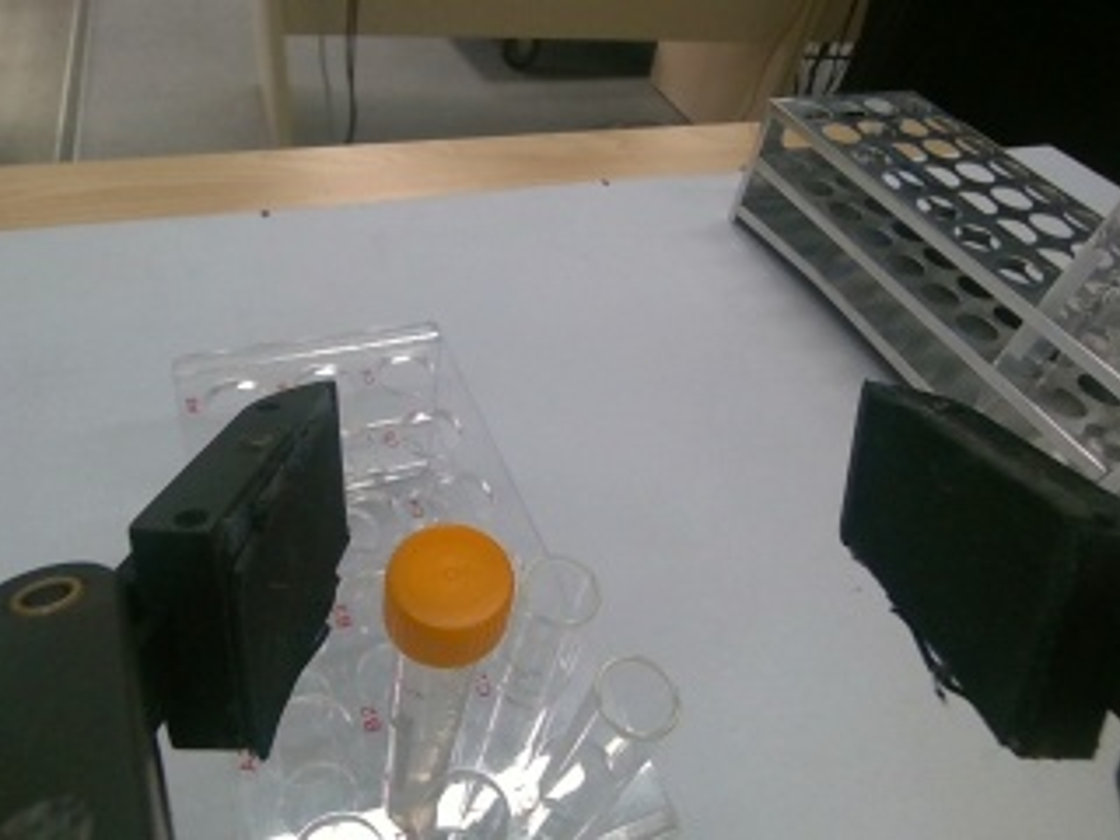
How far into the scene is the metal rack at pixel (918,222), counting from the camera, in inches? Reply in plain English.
The metal rack at pixel (918,222) sits 12.9 in from the camera.
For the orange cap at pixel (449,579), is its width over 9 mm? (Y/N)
Y
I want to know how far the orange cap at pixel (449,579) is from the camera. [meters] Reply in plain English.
The z-distance from the camera to the orange cap at pixel (449,579) is 0.119 m.
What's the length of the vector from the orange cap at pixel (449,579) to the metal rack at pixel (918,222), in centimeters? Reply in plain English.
The segment joining the orange cap at pixel (449,579) and the metal rack at pixel (918,222) has a length of 30.1 cm.
